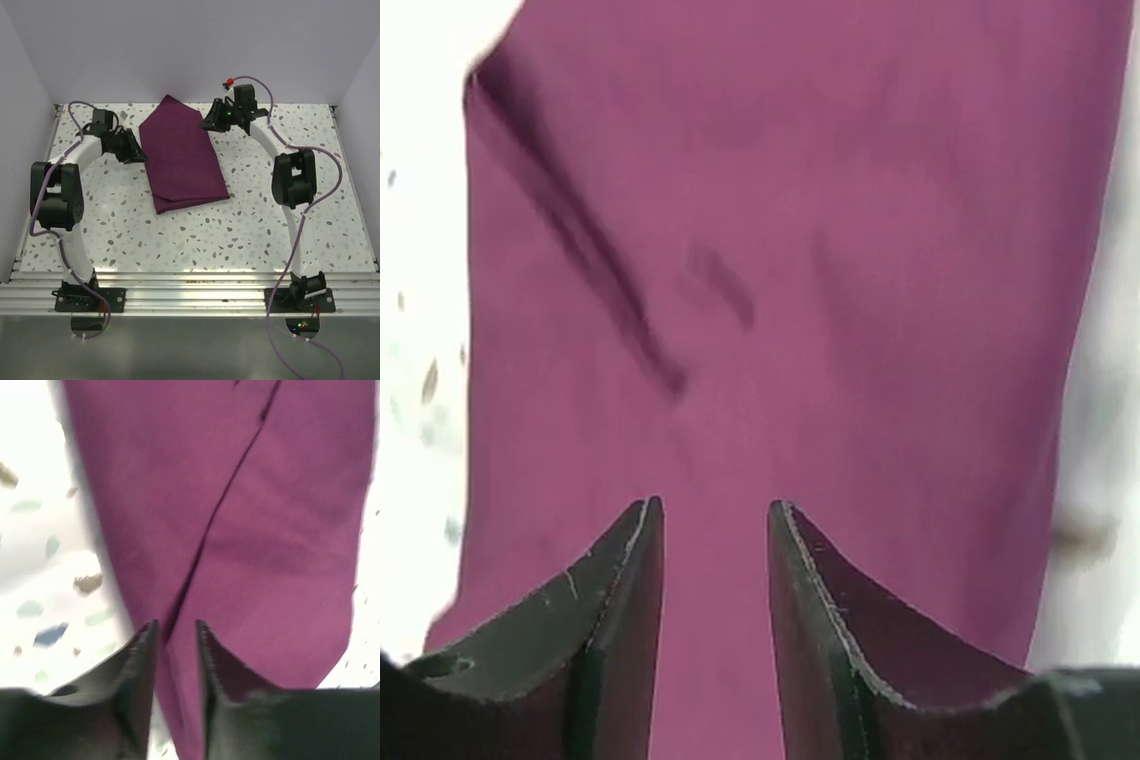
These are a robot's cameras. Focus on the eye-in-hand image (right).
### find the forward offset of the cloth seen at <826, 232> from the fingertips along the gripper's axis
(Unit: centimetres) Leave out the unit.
11.2

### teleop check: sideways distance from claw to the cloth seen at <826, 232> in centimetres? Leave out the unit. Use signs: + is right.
+3.3

